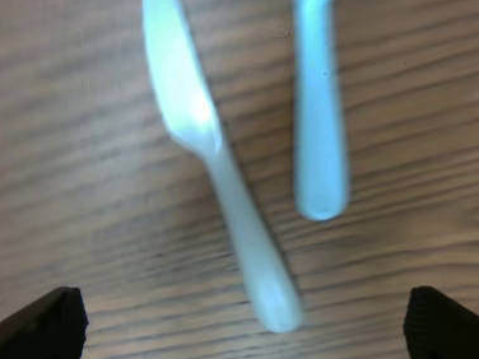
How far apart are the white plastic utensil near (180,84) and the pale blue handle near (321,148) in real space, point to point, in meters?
0.067 m.
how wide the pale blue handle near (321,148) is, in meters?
0.019 m.
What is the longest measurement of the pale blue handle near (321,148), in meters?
0.094 m.
